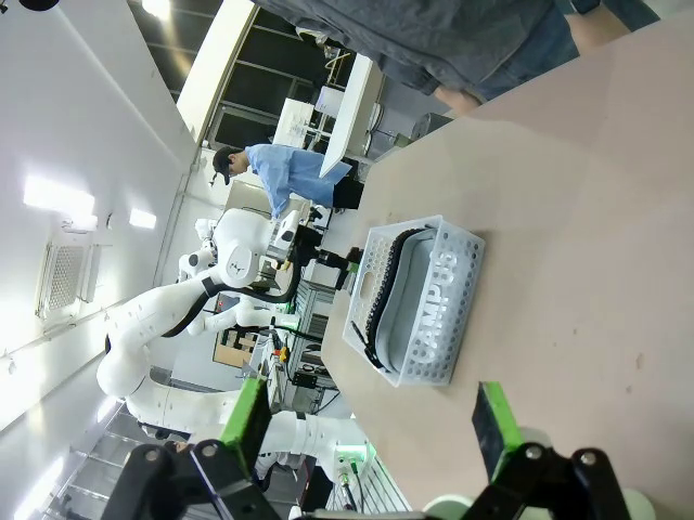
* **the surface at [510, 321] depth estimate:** 39 cm.
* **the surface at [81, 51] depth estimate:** 180 cm.
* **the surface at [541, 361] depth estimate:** 33 cm.
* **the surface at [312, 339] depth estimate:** 236 cm.
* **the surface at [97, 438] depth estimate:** 363 cm.
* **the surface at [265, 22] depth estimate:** 519 cm.
